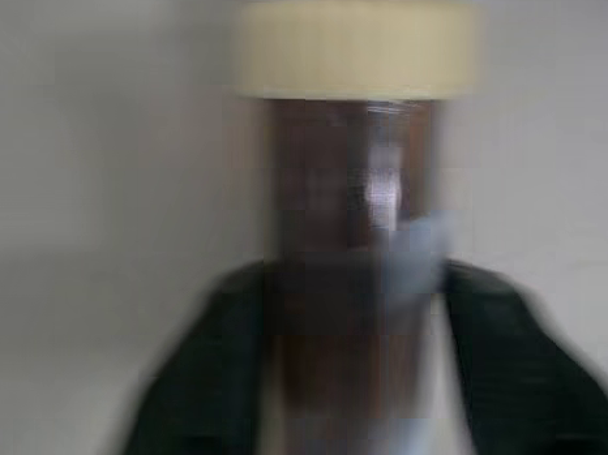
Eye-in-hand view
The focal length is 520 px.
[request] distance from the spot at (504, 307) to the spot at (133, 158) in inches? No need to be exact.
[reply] 3 inches
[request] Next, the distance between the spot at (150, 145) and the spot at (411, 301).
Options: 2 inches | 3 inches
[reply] 2 inches
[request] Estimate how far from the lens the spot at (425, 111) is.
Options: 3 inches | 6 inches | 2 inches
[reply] 3 inches
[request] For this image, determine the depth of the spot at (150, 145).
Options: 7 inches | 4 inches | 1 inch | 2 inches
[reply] 4 inches
